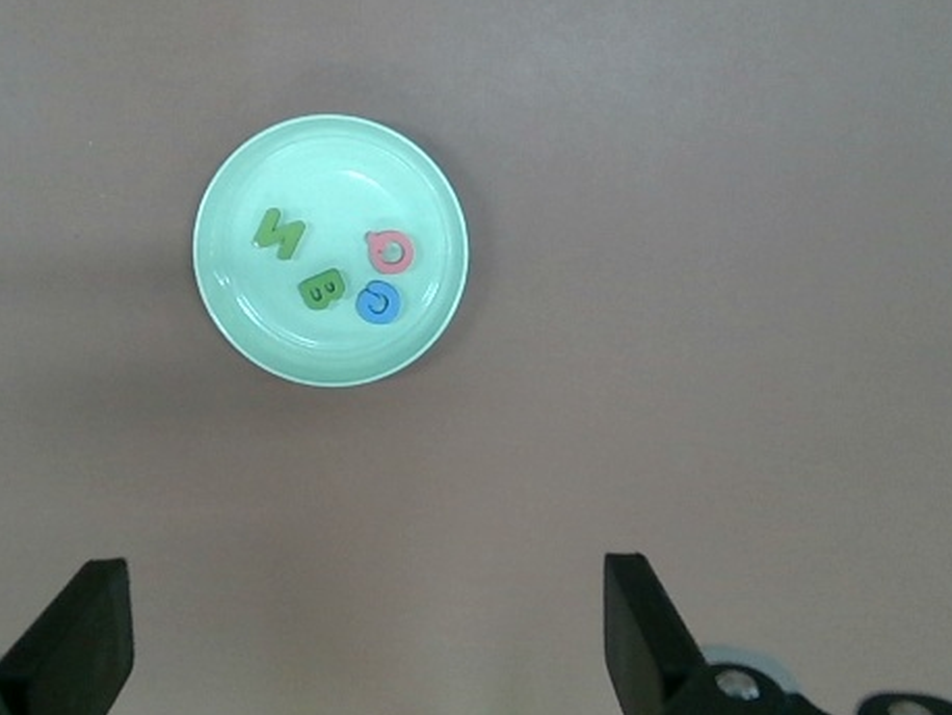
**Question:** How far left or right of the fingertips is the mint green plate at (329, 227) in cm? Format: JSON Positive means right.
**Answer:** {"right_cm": -5.2}

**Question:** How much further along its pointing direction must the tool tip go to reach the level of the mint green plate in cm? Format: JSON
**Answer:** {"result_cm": 44.4}

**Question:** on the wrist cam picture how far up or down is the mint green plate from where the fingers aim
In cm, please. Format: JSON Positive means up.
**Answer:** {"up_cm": 4.6}

